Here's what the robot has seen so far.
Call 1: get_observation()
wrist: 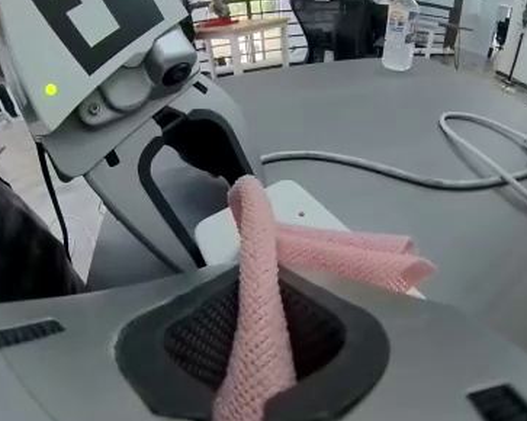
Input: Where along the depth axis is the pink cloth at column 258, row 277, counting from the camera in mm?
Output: roughly 91 mm
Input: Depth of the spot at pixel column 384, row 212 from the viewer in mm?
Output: roughly 176 mm
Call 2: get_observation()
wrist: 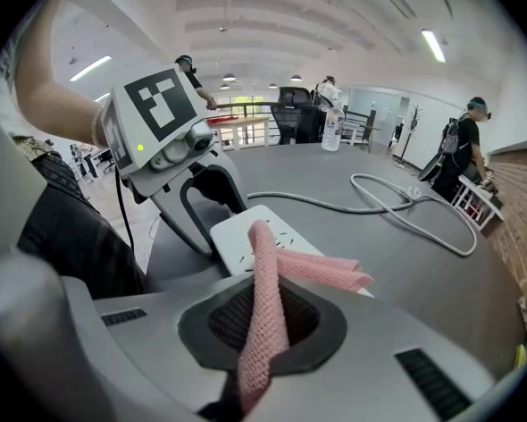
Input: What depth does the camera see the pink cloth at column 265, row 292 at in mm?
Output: roughly 77 mm
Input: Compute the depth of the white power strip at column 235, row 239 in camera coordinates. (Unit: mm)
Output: roughly 148 mm
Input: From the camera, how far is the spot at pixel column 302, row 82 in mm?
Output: roughly 3472 mm
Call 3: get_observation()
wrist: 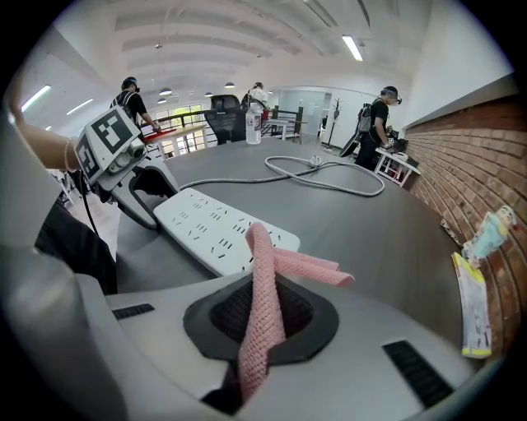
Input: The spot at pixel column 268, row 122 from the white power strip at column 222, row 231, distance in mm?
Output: roughly 2961 mm
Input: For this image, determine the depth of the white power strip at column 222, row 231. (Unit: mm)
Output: roughly 147 mm
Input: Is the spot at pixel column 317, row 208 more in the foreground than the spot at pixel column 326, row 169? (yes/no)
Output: yes
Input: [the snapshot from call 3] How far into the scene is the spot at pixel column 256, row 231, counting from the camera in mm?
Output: roughly 110 mm
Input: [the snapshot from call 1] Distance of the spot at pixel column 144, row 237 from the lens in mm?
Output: roughly 115 mm
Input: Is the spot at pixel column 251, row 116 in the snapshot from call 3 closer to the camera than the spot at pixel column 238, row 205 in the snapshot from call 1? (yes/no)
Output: no
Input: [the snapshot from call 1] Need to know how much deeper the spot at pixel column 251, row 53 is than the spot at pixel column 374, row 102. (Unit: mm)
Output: roughly 2378 mm
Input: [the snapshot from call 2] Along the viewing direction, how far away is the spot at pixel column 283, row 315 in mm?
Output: roughly 71 mm
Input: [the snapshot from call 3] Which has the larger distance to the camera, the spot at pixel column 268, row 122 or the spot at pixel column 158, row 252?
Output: the spot at pixel column 268, row 122
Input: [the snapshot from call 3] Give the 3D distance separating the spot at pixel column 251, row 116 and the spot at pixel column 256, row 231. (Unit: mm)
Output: roughly 608 mm
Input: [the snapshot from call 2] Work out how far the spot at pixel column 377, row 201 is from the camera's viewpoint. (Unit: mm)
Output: roughly 223 mm
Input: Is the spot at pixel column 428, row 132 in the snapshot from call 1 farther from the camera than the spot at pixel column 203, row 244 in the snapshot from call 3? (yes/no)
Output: yes
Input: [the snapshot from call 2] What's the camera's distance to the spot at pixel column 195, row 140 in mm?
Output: roughly 112 mm
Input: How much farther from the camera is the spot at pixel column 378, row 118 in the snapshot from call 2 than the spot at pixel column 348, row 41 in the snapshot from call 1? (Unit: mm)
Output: 2229 mm
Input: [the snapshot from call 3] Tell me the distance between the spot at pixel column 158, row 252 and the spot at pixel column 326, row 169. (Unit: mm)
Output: roughly 484 mm
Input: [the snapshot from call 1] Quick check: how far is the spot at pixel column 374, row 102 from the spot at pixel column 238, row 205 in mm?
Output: roughly 318 mm
